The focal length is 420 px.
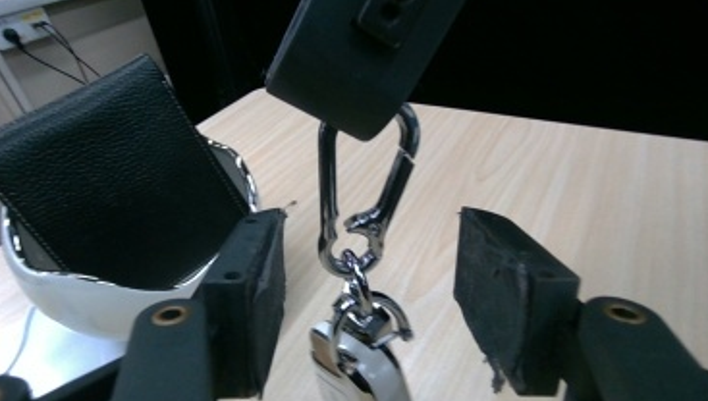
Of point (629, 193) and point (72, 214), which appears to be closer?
point (72, 214)

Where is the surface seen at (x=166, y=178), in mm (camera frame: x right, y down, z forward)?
(-102, -12, 225)

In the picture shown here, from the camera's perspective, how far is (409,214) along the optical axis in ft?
1.082

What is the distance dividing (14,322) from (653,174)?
493 mm

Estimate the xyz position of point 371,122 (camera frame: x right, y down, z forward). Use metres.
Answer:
(0.003, -0.014, 0.078)

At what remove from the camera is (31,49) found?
1.189 m

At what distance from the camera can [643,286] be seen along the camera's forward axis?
0.256m

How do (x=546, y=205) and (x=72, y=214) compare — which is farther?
(x=546, y=205)

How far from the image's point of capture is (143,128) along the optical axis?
0.711 feet

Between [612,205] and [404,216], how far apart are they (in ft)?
0.507

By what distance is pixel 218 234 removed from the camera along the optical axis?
0.798 feet

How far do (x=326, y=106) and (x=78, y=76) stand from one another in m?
1.559

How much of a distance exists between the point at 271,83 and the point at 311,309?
21.1 cm

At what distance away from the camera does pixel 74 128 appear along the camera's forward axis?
200 millimetres

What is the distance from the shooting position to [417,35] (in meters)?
0.073

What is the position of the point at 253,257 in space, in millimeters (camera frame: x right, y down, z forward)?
(-19, 11, 79)

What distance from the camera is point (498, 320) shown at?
0.269ft

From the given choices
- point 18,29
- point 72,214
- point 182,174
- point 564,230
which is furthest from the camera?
point 18,29

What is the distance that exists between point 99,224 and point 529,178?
315 mm

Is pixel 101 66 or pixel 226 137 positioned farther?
pixel 101 66

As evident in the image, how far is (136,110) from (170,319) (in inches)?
7.16

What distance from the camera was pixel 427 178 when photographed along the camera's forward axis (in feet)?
1.206

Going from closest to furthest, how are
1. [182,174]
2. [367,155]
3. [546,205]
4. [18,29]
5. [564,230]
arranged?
1. [182,174]
2. [564,230]
3. [546,205]
4. [367,155]
5. [18,29]
